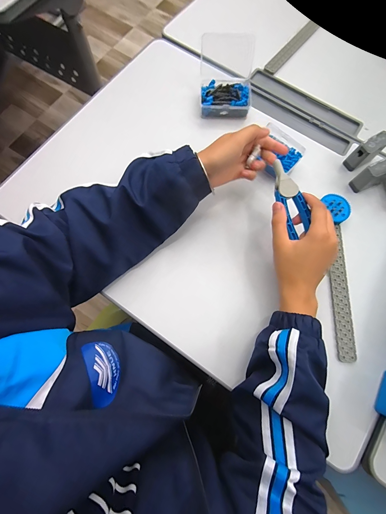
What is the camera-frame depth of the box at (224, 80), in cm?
45.3
